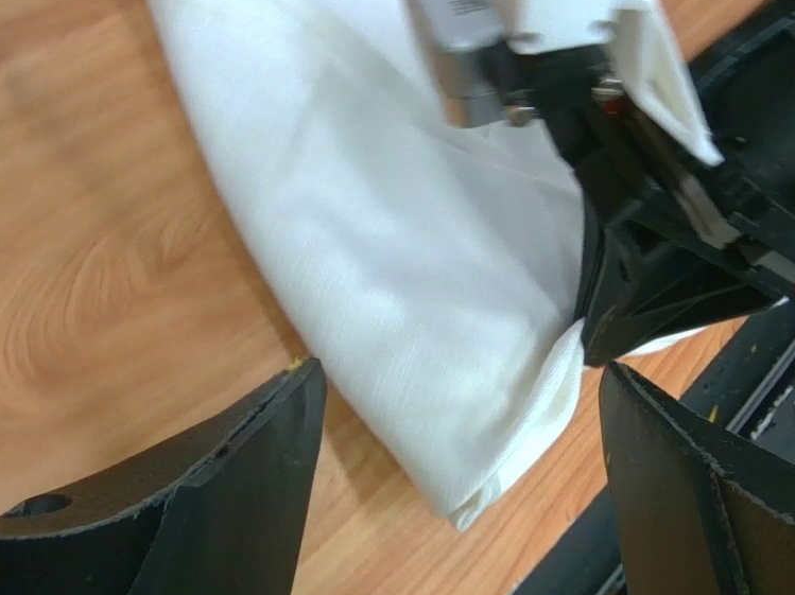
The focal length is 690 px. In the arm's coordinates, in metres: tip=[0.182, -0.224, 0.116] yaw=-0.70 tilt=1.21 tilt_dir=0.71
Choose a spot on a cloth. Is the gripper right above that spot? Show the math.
Cloth: at (405, 216)
Where the gripper would land: (339, 431)
Gap right in the picture ≈ 0.018 m
Gap up in the picture ≈ 0.082 m
Picture right, in the arm's axes = (cos(yaw), sin(yaw)) = (cos(-0.70), sin(-0.70)) = (0.765, -0.644)
Picture up, in the arm's axes = (-sin(yaw), cos(yaw)) = (0.644, 0.765)
Move = gap right · picture right + gap up · picture up = 0.018 · (0.765, -0.644) + 0.082 · (0.644, 0.765) = (0.067, 0.051) m
Target = tip + move = (0.182, -0.224) + (0.067, 0.051) = (0.249, -0.173) m
Distance to move = √(0.067² + 0.051²) = 0.084 m
Lined up (within 0.02 m)? 0.084 ≥ 0.02, so no
